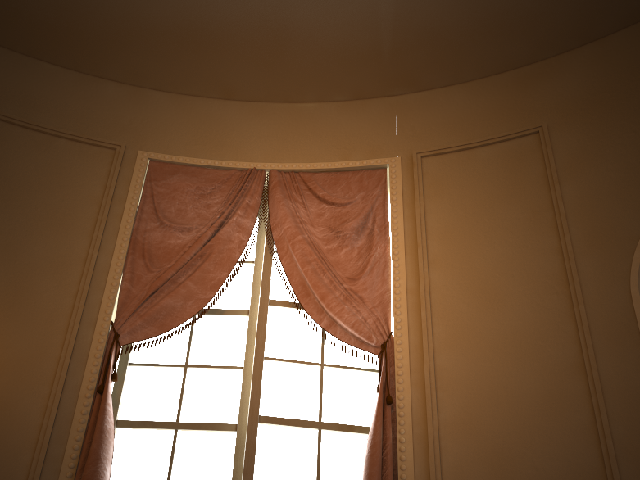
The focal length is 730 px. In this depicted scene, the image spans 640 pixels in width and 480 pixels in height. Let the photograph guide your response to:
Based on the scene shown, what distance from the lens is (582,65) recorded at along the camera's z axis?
3.88 m

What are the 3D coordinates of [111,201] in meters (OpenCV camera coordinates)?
(-1.07, -0.19, 3.73)

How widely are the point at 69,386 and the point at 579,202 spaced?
96.2 inches

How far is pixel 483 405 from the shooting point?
298 cm

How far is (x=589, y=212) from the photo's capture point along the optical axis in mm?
3340

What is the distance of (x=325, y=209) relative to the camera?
3.83 meters

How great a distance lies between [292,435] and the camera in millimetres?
3190

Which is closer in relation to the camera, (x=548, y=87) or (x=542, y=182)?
(x=542, y=182)

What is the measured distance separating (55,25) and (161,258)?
4.77 ft

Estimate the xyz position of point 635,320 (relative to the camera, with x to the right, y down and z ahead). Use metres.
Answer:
(1.28, 0.33, 2.94)

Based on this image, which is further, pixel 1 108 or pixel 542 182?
pixel 1 108

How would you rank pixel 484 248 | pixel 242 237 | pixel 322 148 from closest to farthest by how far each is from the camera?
pixel 484 248 → pixel 242 237 → pixel 322 148

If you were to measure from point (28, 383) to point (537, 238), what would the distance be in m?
2.36

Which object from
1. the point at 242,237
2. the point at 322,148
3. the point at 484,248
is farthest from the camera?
the point at 322,148

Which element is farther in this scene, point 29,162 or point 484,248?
point 29,162

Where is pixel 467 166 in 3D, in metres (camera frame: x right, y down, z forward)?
(0.76, -0.38, 3.79)

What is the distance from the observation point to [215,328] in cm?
362

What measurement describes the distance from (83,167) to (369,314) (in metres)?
1.70

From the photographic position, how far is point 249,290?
3.76 m

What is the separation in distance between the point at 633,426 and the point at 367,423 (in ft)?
3.72

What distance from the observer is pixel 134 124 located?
409cm

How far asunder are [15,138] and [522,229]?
8.51 ft

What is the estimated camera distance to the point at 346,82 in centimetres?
420
